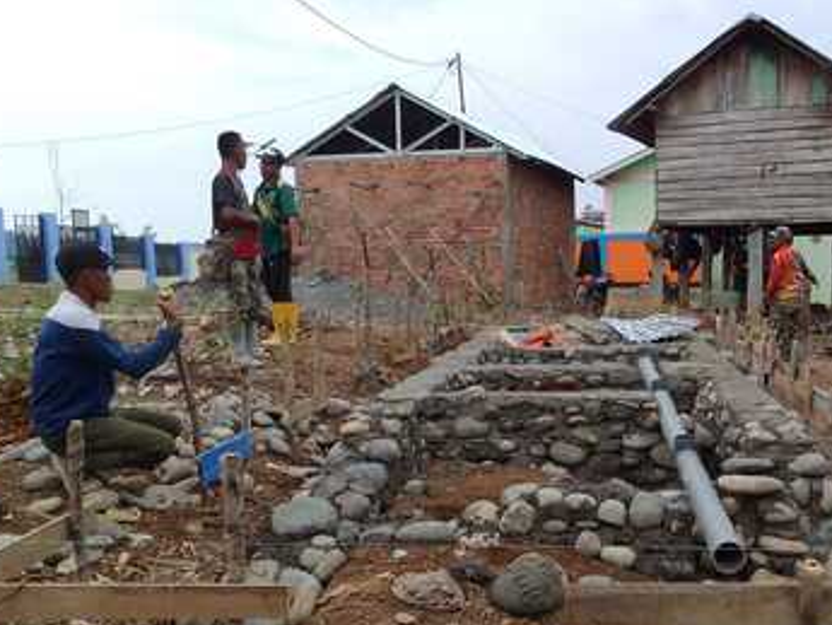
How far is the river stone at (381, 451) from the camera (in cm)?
616.0
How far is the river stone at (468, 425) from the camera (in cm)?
721.5
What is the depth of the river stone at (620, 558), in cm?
529.7
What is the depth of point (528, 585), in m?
4.348
